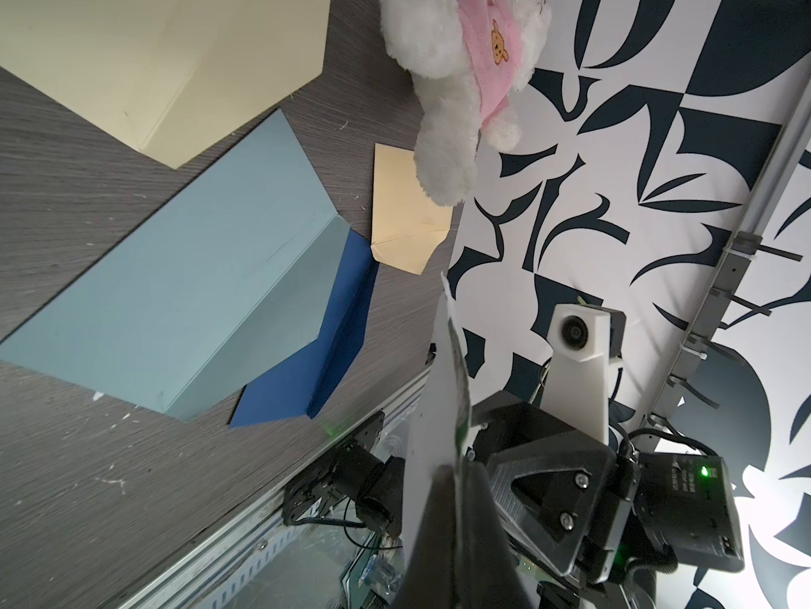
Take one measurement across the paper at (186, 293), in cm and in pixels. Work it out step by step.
Actual span ~ 15.7 cm
Edge pixels: (134, 231), (256, 376)
Span in the image = sqrt((256 - 134)**2 + (376 - 231)**2) = 189 px
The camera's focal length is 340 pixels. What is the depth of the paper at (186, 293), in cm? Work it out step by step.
Depth = focal length * actual span / span in the image = 340 * 15.7 / 189 = 28.2 cm
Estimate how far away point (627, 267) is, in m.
0.606
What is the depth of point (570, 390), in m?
0.222
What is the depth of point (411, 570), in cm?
6.1
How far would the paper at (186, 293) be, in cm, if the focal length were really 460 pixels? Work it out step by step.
Depth = focal length * actual span / span in the image = 460 * 15.7 / 189 = 38.2 cm
